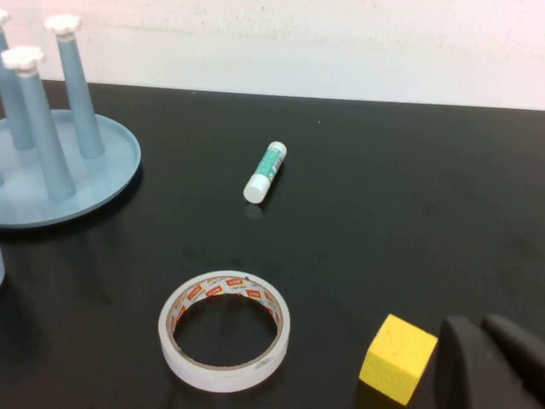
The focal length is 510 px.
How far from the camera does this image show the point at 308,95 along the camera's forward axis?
719 millimetres

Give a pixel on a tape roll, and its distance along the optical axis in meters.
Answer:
[225,331], 0.393 meters

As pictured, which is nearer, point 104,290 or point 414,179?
point 104,290

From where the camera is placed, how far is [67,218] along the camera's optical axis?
0.472 metres

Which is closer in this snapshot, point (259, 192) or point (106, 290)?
point (106, 290)

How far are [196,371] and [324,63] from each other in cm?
47.4

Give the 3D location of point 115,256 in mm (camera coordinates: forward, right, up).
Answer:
(448, -130, -39)

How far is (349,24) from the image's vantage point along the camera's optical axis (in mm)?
653

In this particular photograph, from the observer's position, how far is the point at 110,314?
0.401m

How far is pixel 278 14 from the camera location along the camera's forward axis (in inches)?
25.74

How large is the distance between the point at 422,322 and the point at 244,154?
0.267m

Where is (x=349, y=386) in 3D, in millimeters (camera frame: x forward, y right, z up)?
(366, 59, -124)

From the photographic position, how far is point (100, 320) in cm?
39.7

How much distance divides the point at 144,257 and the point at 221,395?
0.488ft

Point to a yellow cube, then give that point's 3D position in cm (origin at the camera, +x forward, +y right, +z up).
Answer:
(398, 358), at (33.5, 8.6, -9.6)

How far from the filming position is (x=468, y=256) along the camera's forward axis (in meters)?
0.471

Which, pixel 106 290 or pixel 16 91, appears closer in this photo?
pixel 106 290

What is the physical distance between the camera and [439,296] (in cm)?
43.3

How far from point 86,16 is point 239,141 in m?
0.279
